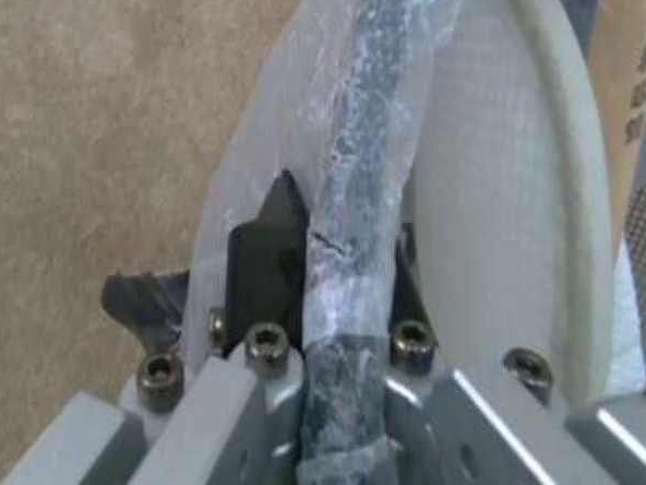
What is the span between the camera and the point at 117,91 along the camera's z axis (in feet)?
1.527

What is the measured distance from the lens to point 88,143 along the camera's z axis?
1.441ft

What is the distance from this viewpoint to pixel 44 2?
0.481m

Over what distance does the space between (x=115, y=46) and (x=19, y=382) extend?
0.823 ft

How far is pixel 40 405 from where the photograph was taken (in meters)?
0.355

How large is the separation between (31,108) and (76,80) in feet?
0.148

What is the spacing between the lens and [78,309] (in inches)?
15.22

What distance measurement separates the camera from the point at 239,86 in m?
0.504

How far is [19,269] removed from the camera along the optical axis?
38.4 centimetres

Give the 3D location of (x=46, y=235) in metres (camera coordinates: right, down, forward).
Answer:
(-0.220, -0.004, 0.400)

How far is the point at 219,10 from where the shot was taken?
534 mm

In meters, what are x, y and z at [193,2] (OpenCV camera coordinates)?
(-0.133, -0.185, 0.529)

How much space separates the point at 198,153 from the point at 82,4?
172 millimetres

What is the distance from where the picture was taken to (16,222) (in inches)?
15.63

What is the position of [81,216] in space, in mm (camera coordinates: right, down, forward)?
(-197, -16, 414)
